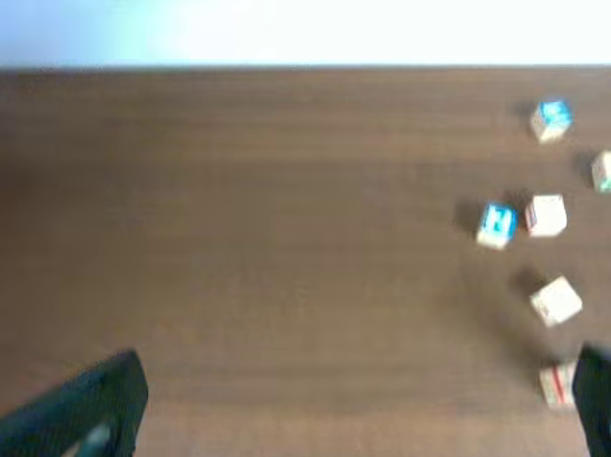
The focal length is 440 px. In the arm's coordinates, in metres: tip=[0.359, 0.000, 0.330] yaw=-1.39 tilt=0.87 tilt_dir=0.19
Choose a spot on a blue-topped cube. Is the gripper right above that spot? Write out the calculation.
Blue-topped cube: at (498, 226)
Spot straight below the gripper: (364, 398)
Error right in the image ≈ 0.137 m
Error up in the image ≈ 0.164 m
Image right, in the arm's axes = (cos(yaw), sin(yaw)) = (cos(-1.39), sin(-1.39)) = (0.180, -0.984)
Image up, in the arm's axes = (-sin(yaw), cos(yaw)) = (0.984, 0.180)
Move = error right * image right + error up * image up = 0.137 * (0.180, -0.984) + 0.164 * (0.984, 0.180) = (0.186, -0.105) m
New position = tip + move = (0.359, 0.000) + (0.186, -0.105) = (0.545, -0.105) m
Length of the move = sqrt(0.186^2 + (-0.105)^2) = 0.214 m
Lined up (within 0.02 m)? 0.214 >= 0.02, so no
